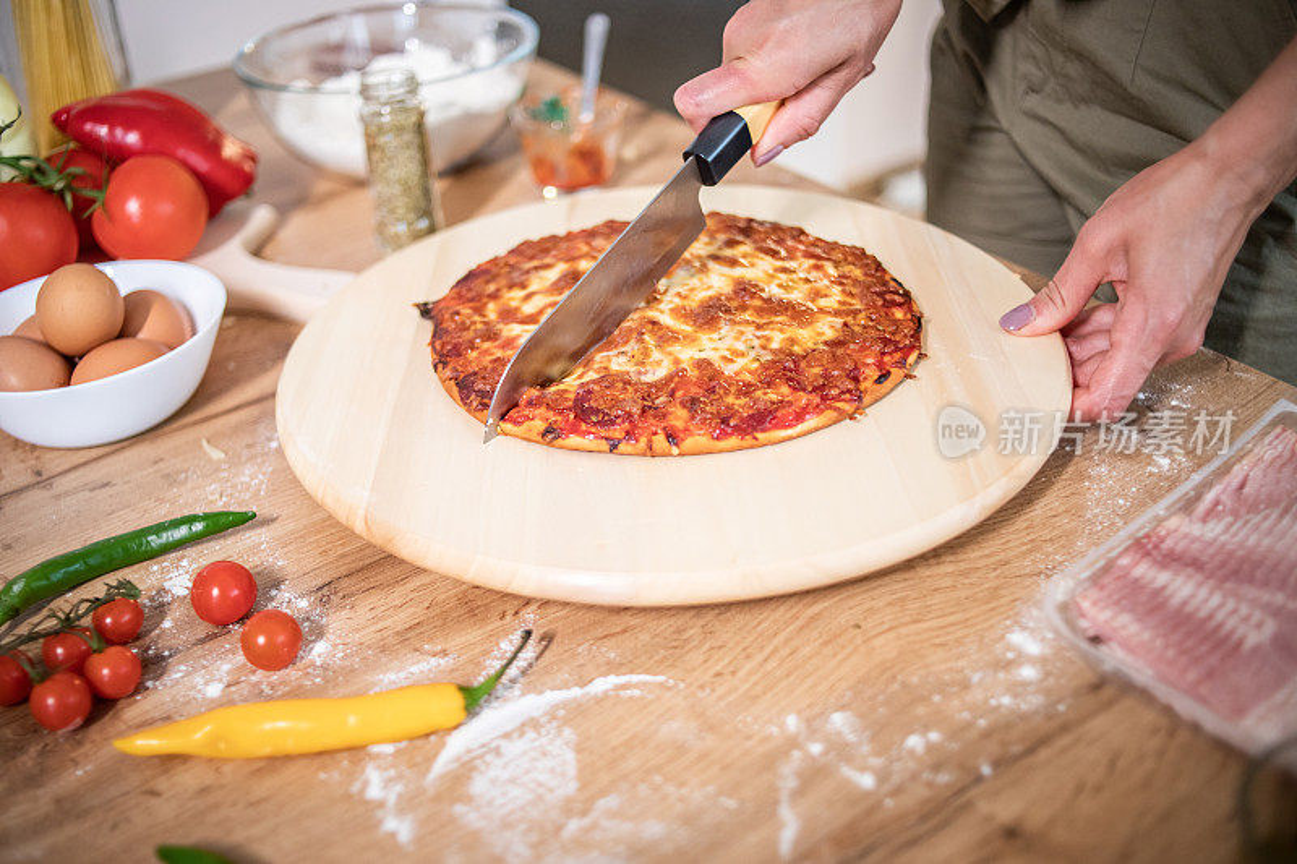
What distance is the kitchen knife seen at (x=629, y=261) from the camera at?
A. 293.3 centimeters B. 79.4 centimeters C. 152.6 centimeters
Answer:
B.
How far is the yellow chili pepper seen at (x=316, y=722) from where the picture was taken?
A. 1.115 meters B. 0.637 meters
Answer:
B.
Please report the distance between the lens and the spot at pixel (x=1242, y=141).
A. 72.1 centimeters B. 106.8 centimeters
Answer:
A.
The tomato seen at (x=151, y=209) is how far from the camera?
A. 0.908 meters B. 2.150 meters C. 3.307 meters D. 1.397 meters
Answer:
A.
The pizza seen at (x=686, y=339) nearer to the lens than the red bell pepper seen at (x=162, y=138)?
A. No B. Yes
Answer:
B.
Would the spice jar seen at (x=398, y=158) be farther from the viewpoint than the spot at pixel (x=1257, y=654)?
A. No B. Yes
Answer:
B.
